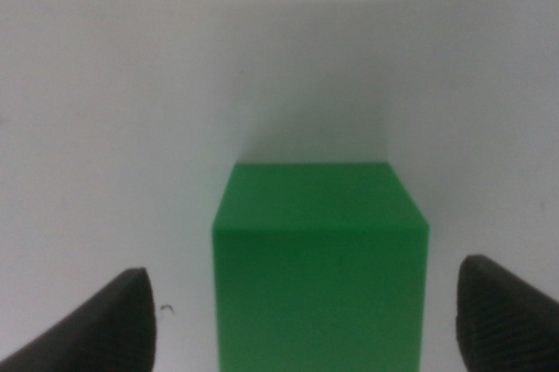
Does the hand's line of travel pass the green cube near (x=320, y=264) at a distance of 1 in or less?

yes

